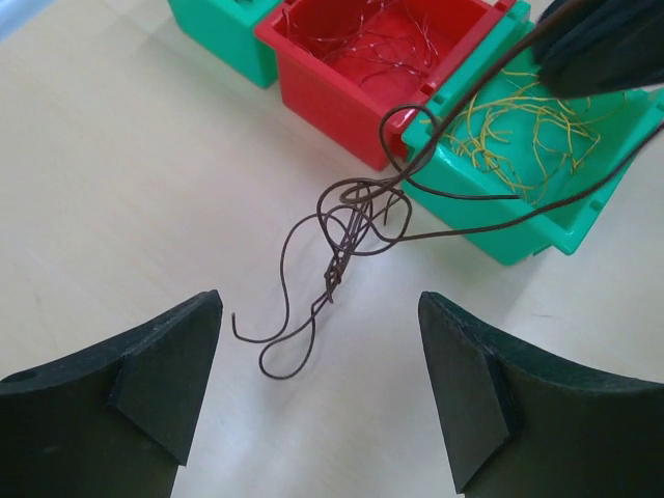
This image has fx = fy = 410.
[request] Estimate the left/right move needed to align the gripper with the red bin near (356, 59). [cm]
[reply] 2.5 centimetres right, more or less.
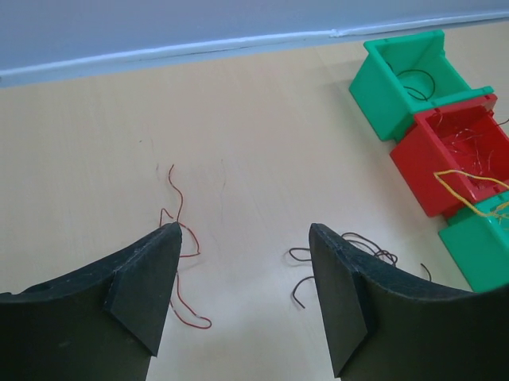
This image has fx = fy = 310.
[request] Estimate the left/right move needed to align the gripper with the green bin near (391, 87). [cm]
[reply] 17.4 centimetres right, more or less.
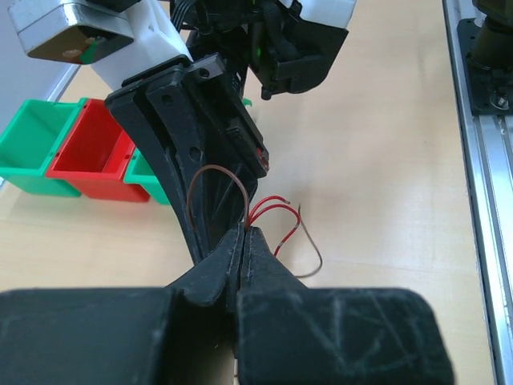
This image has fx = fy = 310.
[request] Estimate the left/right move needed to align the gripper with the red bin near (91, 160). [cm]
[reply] 24.6 centimetres left, more or less.
